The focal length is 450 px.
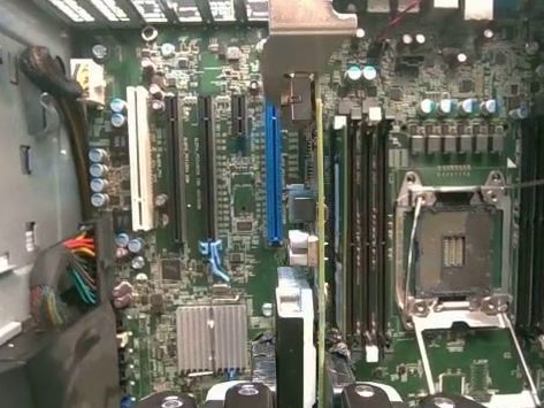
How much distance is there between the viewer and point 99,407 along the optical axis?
0.24 meters

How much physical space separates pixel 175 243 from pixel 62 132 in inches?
3.67

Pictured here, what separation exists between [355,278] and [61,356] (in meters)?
0.17

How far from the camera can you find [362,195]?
28.6 centimetres

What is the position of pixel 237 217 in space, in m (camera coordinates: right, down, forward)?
(-0.022, 0.009, 0.288)

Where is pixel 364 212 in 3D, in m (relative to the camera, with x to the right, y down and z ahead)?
(0.058, 0.005, 0.286)

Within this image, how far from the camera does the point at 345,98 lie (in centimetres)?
28.5

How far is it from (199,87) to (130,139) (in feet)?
0.17

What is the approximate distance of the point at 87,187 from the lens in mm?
283

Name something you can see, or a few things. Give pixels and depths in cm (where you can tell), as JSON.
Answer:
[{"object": "gpu", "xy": [297, 328], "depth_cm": 12.4}, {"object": "green motherboard", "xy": [232, 200], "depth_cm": 28.7}, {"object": "silver metal end bracket", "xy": [306, 22]}]

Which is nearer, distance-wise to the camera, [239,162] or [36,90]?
[36,90]

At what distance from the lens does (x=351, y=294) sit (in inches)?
11.39

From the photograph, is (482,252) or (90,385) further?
(482,252)

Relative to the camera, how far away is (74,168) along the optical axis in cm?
27.9

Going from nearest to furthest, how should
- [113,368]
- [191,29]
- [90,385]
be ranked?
[90,385], [113,368], [191,29]

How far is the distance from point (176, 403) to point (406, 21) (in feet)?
0.85

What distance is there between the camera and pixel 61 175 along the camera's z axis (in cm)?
26.3

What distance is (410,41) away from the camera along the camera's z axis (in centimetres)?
27.2
